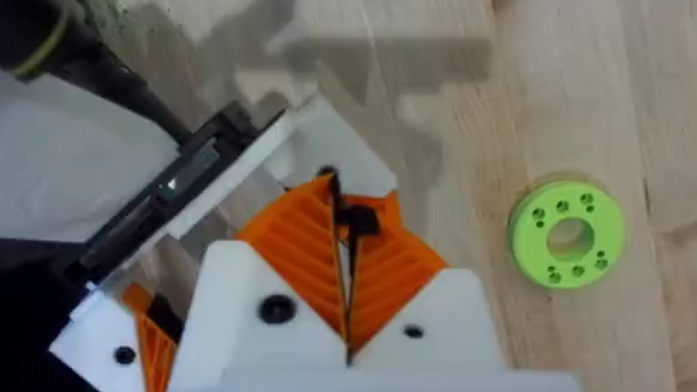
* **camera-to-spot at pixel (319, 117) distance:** 21.9 cm.
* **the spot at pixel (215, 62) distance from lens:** 38.8 cm.
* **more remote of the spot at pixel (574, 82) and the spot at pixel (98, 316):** The spot at pixel (574, 82).
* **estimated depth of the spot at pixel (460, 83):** 39.6 cm.
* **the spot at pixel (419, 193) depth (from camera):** 41.9 cm.
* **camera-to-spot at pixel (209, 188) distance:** 21.3 cm.
